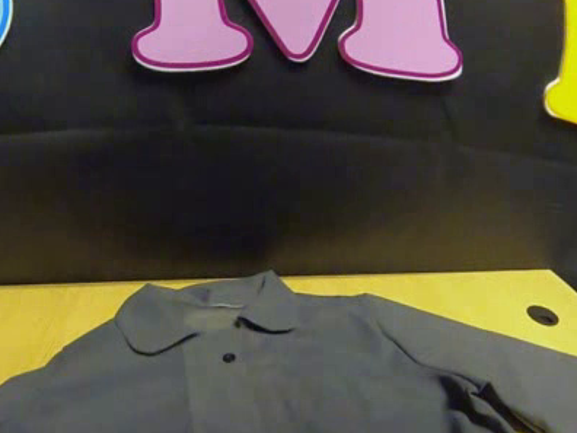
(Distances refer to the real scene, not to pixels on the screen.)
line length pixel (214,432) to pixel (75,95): 39 centimeters
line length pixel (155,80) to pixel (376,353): 38 centimeters
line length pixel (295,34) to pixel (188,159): 20 centimeters
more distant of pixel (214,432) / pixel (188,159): pixel (188,159)
